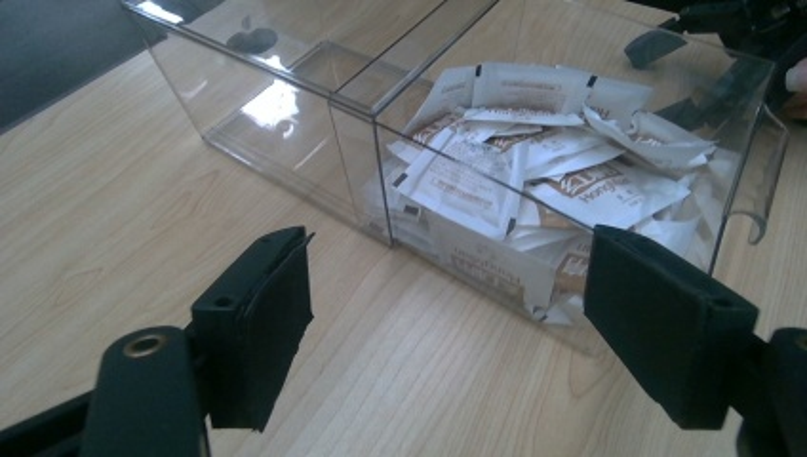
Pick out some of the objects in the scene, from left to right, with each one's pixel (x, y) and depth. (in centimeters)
clear acrylic box: [322, 101], 18.6 cm
white sugar packet: [404, 151], 24.4 cm
white sugar packet: [453, 88], 25.2 cm
white sugar packet: [471, 185], 20.9 cm
white sugar packet: [514, 277], 20.6 cm
white sugar packet: [522, 238], 19.4 cm
white sugar packet: [526, 117], 23.9 cm
white sugar packet: [539, 88], 25.1 cm
white sugar packet: [552, 141], 22.7 cm
white sugar packet: [568, 309], 20.6 cm
white sugar packet: [619, 195], 20.1 cm

